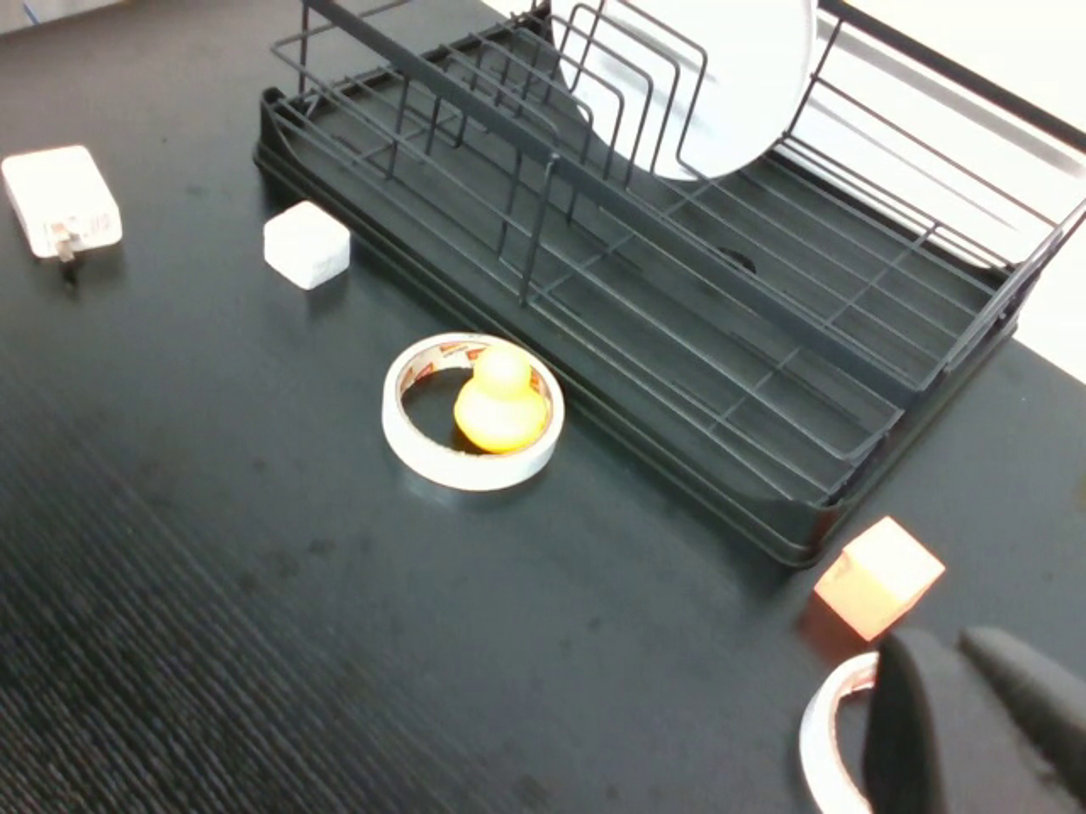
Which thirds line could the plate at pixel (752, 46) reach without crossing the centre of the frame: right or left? right
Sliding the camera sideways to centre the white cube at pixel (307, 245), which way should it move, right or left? left
